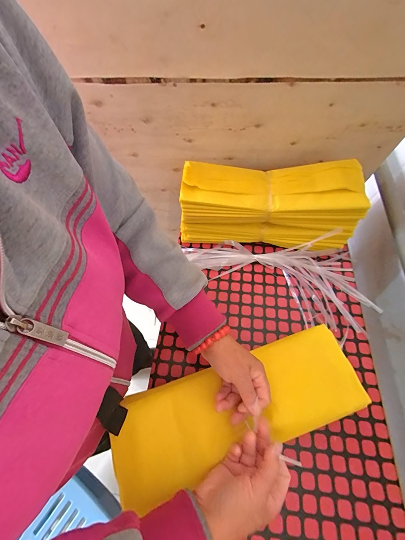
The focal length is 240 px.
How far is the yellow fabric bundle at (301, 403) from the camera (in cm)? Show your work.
Opposite edges: (113, 467), (345, 356)
Actual size ≈ 37.6 cm
Size in pixels = √((345 - 113)² + (467 - 356)²) = 257 px
Distance = focal length × actual size / size in pixels = 240 × 37.6 / 257 = 35.1 cm
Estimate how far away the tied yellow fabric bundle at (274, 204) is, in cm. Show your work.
Opposite edges: (180, 205), (370, 204)
Actual size ≈ 40.6 cm
Size in pixels = √((370 - 180)² + (205 - 204)²) = 190 px
Distance = focal length × actual size / size in pixels = 240 × 40.6 / 190 = 51.3 cm
